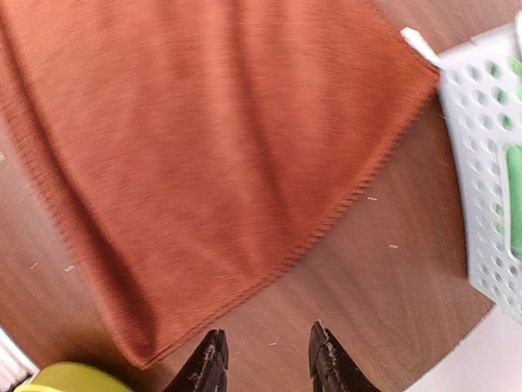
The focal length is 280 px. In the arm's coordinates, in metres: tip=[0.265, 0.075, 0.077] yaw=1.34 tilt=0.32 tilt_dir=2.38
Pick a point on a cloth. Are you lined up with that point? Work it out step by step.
Cloth: pixel (194, 136)
Going straight down, the gripper lands at: (249, 270)
Error right in the image ≈ -0.028 m
Error up in the image ≈ 0.079 m
Image right, in the arm's axes = (cos(yaw), sin(yaw)) = (cos(1.34), sin(1.34)) = (0.229, 0.973)
Image up, in the arm's axes = (-sin(yaw), cos(yaw)) = (-0.973, 0.229)
Move = error right * image right + error up * image up = -0.028 * (0.229, 0.973) + 0.079 * (-0.973, 0.229) = (-0.083, -0.009) m
Target = tip + move = (0.265, 0.075) + (-0.083, -0.009) = (0.182, 0.066) m
Distance to move = sqrt((-0.083)^2 + (-0.009)^2) = 0.083 m
Lined up (within 0.02 m)? 0.083 >= 0.02, so no
